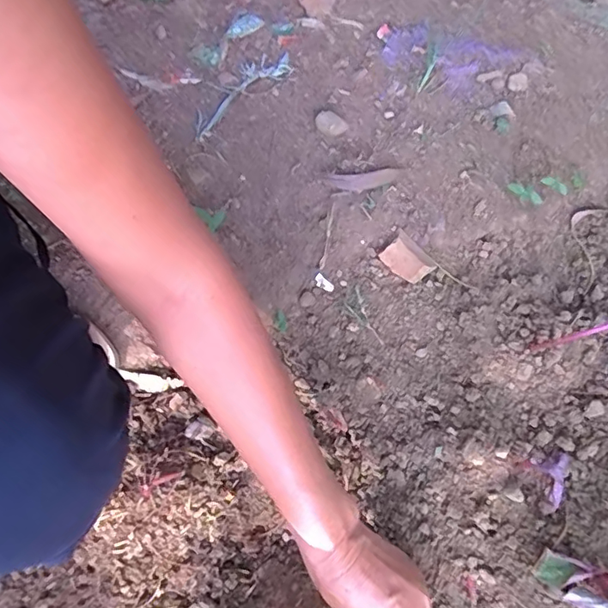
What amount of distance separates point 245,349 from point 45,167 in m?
0.163

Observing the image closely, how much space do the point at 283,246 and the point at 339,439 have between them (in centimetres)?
22.0

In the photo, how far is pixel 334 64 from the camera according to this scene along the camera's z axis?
70.5cm

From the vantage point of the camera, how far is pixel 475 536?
45.3 cm

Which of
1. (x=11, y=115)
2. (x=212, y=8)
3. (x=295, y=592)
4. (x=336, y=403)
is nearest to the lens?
(x=11, y=115)

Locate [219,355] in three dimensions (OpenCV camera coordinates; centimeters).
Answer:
(-5.5, 3.4, 33.8)

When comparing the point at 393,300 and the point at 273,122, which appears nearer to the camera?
the point at 393,300

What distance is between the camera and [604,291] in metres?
0.565

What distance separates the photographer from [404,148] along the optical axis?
2.070ft

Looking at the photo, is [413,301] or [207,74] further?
[207,74]

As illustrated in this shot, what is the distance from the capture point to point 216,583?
1.505 ft

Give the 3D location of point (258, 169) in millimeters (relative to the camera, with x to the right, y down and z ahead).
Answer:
(-56, -164, 635)

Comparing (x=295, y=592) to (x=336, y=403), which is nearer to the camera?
(x=295, y=592)

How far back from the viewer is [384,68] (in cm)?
69.1

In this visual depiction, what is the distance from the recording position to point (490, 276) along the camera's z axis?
58.0 cm

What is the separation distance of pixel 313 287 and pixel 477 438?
0.225m

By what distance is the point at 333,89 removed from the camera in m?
0.679

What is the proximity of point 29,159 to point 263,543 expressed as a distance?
0.394 meters

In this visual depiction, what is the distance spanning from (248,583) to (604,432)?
35.7 cm

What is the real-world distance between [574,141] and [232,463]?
559 millimetres

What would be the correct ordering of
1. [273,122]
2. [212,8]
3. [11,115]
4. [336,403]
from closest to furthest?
[11,115] → [336,403] → [273,122] → [212,8]

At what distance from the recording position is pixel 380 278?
572mm

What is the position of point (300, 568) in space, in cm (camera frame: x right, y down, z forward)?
(-0.3, 23.4, 45.9)
